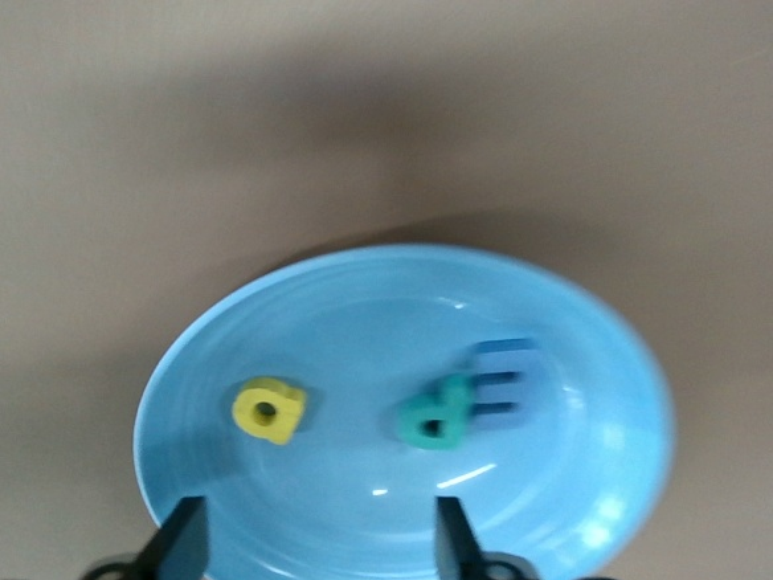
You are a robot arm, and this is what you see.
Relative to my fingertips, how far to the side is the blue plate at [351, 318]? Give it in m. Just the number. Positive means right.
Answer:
0.010
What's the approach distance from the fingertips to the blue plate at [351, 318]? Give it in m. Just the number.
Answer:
0.019
